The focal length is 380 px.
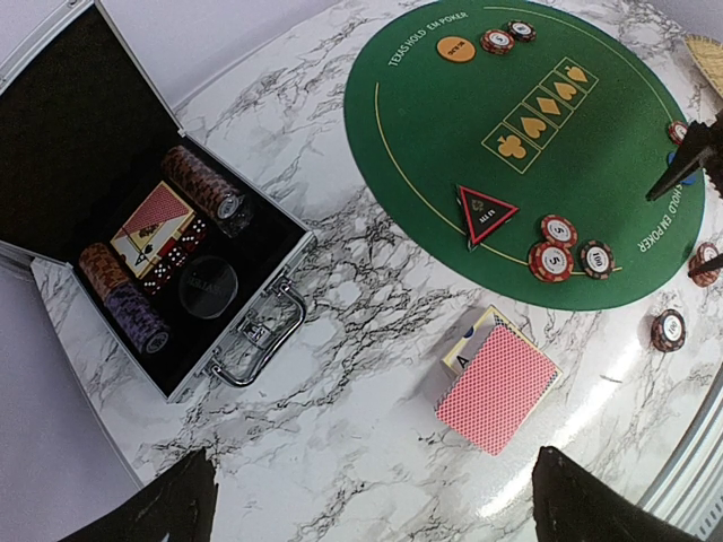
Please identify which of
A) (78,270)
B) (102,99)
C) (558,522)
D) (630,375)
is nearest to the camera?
(558,522)

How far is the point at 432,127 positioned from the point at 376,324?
22.1 centimetres

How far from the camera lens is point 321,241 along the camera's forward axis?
362mm

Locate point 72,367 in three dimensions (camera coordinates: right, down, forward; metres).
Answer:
(-0.343, 0.103, 0.343)

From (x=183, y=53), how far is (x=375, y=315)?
401 millimetres

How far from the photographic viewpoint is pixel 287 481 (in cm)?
30.4

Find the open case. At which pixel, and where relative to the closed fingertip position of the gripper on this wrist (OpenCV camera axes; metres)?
[68,147], offset (-0.263, -0.168, 0.155)

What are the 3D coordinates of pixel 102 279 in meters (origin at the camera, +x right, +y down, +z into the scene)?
(-0.268, 0.001, 0.320)

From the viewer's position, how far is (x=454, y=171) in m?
0.373

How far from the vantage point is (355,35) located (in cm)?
44.2

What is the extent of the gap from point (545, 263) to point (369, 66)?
0.310 meters

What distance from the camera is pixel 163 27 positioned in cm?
33.5

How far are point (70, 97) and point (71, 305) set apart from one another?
255 millimetres

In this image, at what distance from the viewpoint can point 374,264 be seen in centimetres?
35.3

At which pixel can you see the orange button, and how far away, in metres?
(455, 49), 0.420 metres

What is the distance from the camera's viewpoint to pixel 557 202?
0.358 metres

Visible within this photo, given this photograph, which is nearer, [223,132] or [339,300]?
[339,300]

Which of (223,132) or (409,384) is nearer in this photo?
(409,384)

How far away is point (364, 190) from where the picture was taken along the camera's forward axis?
37.4cm
